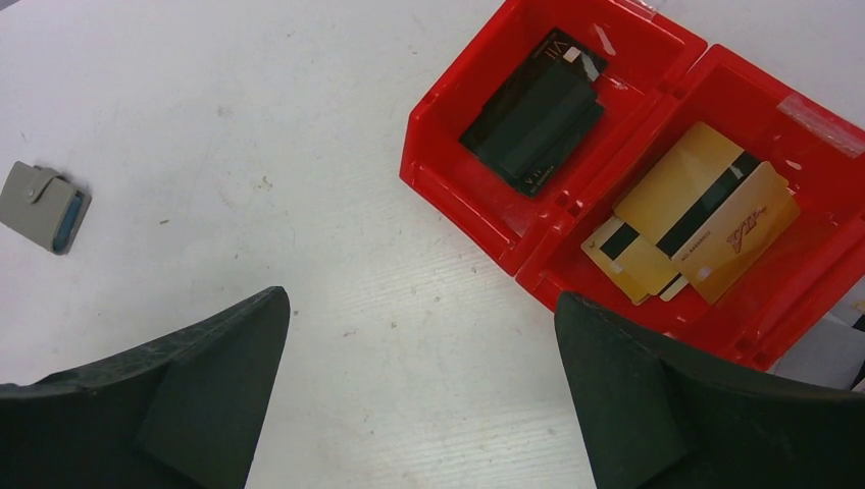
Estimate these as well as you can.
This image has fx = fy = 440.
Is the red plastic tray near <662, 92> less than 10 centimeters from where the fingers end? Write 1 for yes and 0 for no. 0
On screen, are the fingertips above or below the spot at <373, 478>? Above.
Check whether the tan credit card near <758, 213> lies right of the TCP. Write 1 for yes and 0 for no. 1
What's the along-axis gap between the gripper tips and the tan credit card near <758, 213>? Around 11.5 centimeters.
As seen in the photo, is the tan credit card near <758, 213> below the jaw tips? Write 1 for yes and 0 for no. 0.
